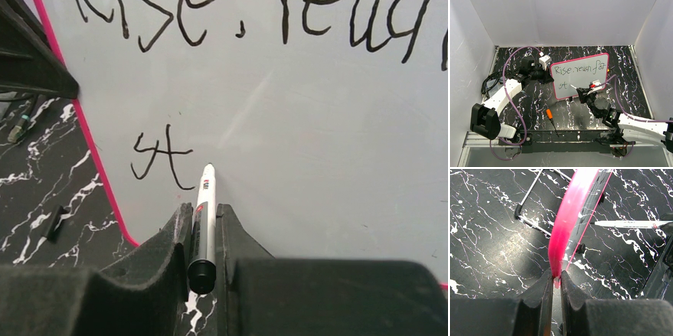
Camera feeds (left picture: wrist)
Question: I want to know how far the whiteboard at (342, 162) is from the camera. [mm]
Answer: 219 millimetres

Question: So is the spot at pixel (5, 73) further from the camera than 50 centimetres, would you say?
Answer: no

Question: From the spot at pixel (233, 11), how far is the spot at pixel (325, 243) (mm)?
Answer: 181 millimetres

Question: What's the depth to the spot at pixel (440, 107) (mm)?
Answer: 185 millimetres

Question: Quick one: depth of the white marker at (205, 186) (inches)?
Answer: 7.4 inches

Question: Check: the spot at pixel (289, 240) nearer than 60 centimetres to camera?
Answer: yes

